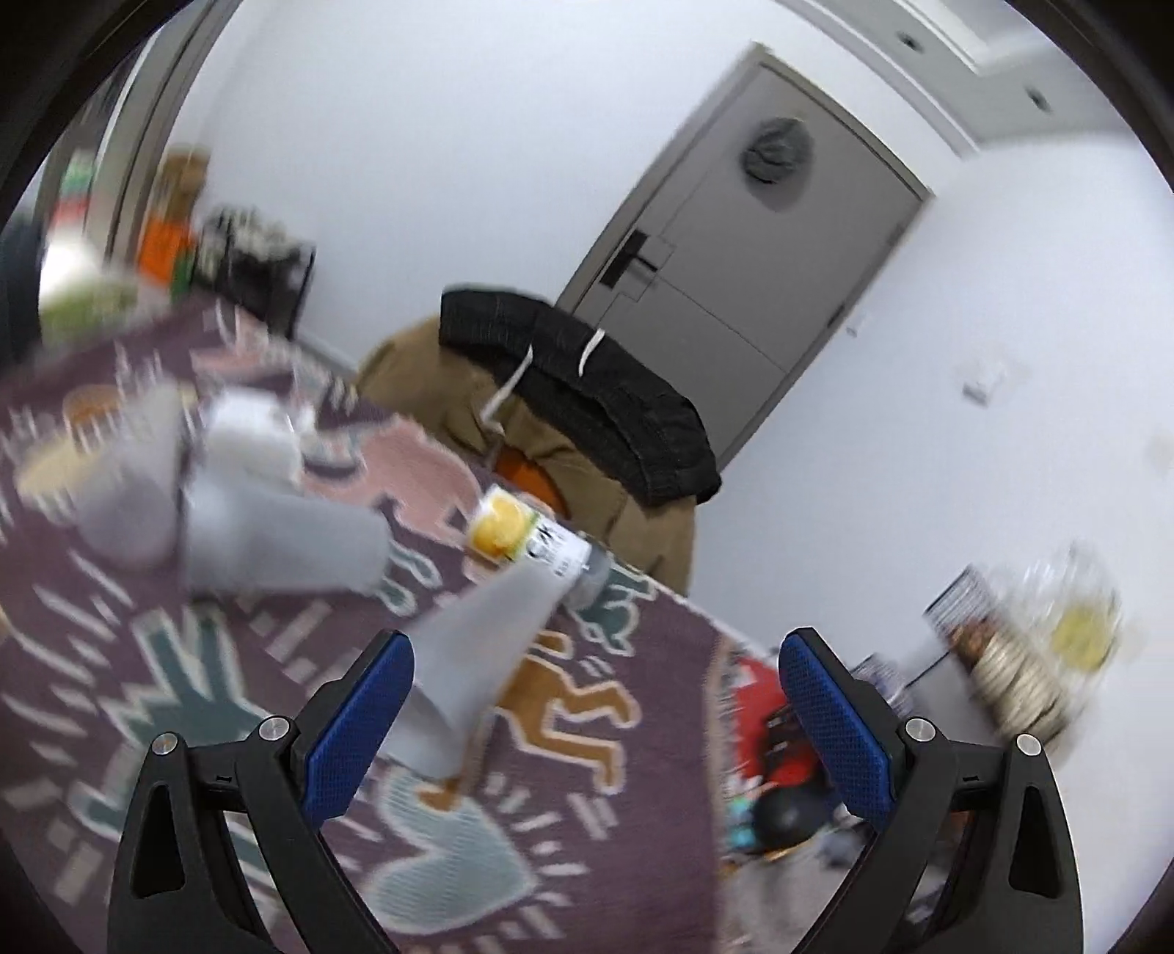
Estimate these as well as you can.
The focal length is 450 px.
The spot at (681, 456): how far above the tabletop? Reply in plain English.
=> The spot at (681, 456) is 10.7 cm above the tabletop.
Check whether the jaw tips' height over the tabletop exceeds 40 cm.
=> No
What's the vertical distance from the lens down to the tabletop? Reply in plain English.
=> The camera is 28.8 cm above the tabletop.
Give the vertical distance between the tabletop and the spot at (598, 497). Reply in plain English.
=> Relative to the tabletop, the height of the spot at (598, 497) is 0.0 cm.
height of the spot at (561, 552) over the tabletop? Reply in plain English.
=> Measured up from the tabletop, the spot at (561, 552) is at 5.5 cm.
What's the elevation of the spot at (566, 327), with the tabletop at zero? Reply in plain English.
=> Relative to the tabletop, the height of the spot at (566, 327) is 14.4 cm.
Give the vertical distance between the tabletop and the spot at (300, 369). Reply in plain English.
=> The spot at (300, 369) is 3.7 cm above the tabletop.
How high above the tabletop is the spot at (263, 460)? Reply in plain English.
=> Relative to the tabletop, the height of the spot at (263, 460) is 3.7 cm.
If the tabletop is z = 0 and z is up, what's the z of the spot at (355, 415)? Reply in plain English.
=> The spot at (355, 415) is 2.9 cm above the tabletop.
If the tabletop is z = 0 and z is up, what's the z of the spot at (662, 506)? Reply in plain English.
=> Measured up from the tabletop, the spot at (662, 506) is at 4.9 cm.
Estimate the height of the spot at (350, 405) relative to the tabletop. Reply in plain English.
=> The spot at (350, 405) is 3.4 cm above the tabletop.
